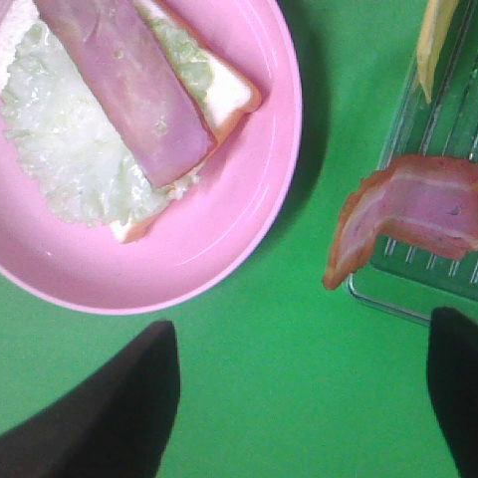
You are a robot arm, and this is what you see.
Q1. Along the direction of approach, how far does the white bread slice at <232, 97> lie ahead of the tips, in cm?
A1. approximately 15.6 centimeters

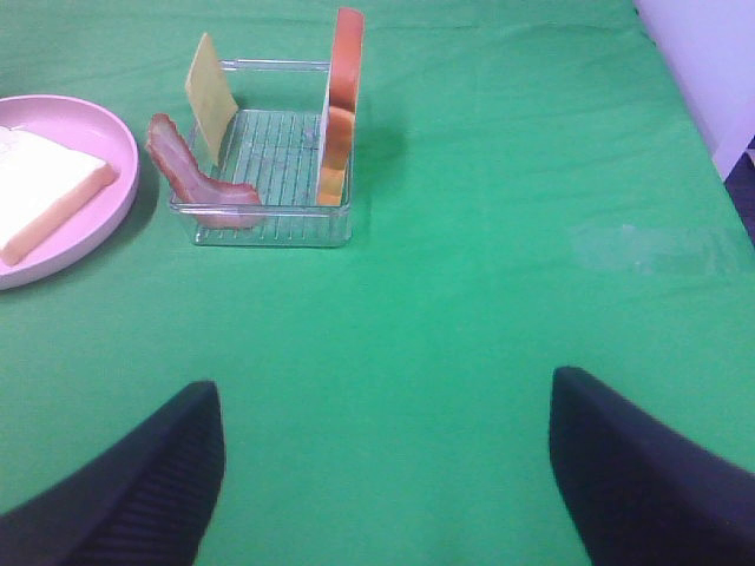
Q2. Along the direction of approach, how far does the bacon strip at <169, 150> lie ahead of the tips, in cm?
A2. approximately 33.0 centimeters

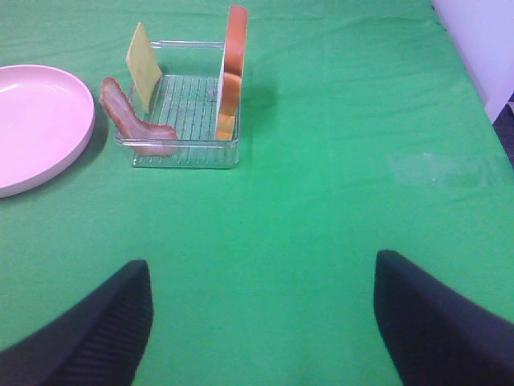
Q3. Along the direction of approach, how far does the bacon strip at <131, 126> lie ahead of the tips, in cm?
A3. approximately 34.2 centimeters

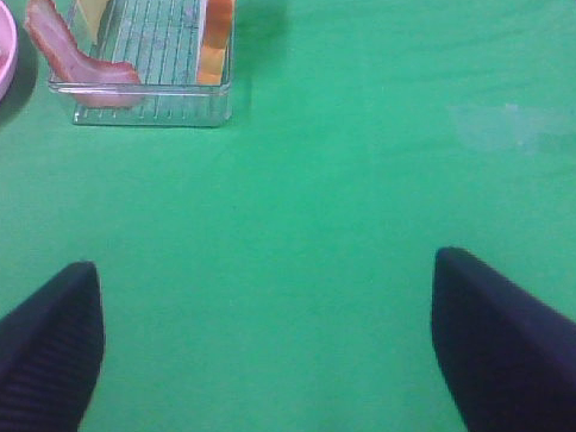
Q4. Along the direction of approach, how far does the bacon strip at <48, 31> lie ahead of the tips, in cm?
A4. approximately 32.9 centimeters

